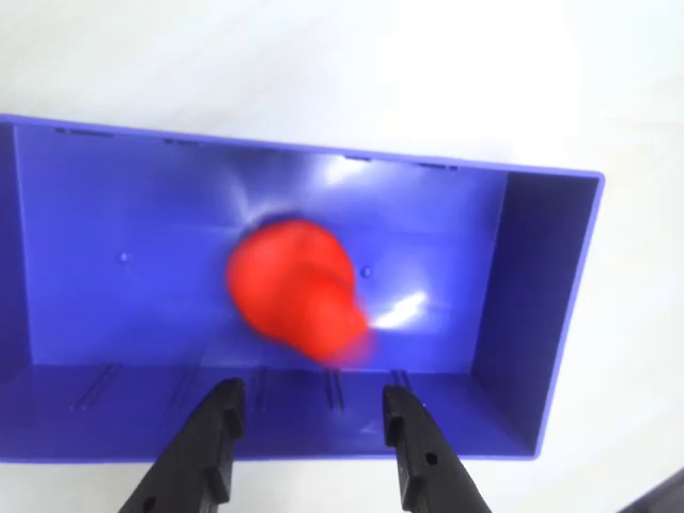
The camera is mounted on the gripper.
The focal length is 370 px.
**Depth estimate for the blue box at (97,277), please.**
around 0.191 m

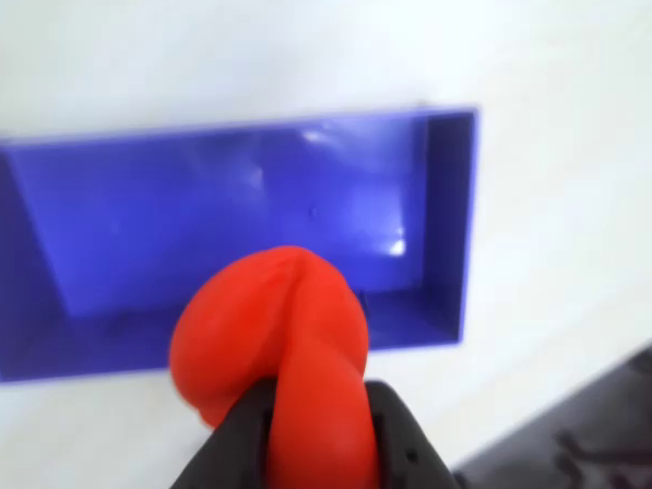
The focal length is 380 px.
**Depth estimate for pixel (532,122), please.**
around 0.242 m

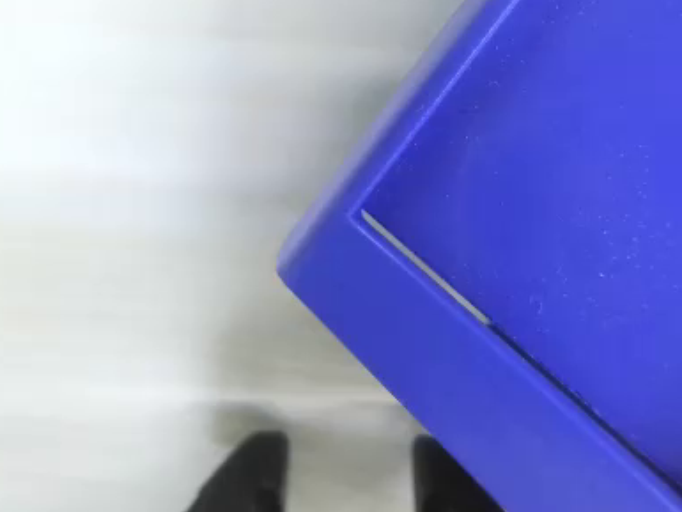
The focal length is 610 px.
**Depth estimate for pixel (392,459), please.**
around 0.123 m

